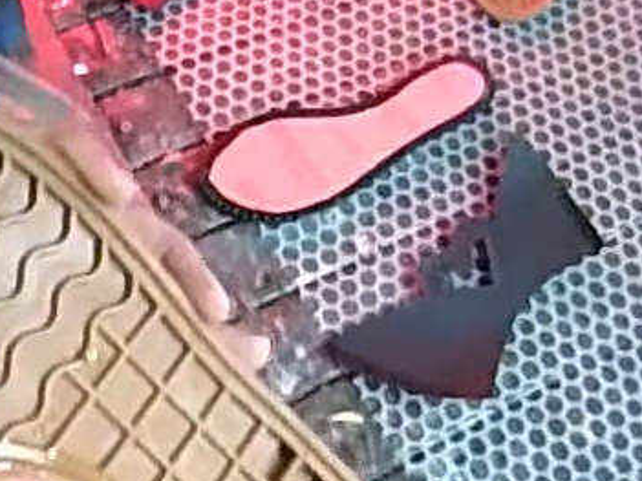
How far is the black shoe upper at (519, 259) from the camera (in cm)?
71.5
